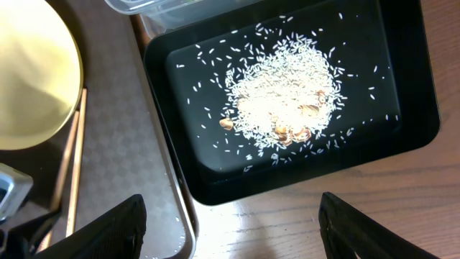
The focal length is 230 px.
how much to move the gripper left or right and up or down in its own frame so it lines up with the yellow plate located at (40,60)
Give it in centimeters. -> The sideways and vertical offset from the gripper's axis to the yellow plate located at (40,60) is 22.0 cm left and 3.1 cm up.
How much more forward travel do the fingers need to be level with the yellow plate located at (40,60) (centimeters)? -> Approx. 20.4 cm.
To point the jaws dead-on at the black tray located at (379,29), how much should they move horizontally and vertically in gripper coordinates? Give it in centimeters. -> To line the gripper up with the black tray located at (379,29) in its own frame, it should move 16.9 cm right and 6.5 cm up.
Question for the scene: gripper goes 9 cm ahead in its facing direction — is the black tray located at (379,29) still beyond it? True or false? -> True.
